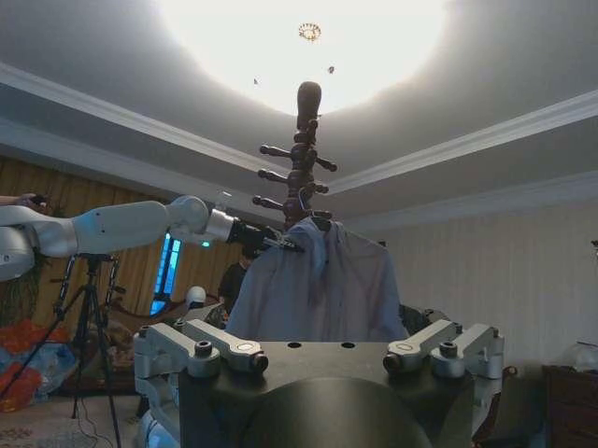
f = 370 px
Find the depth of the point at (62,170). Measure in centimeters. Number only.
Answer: 427
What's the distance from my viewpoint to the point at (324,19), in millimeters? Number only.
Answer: 2037
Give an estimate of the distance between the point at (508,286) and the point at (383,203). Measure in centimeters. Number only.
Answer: 176
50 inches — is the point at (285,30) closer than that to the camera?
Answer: No
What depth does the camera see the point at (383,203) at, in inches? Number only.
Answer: 186
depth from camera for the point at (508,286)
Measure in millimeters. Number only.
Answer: 3490
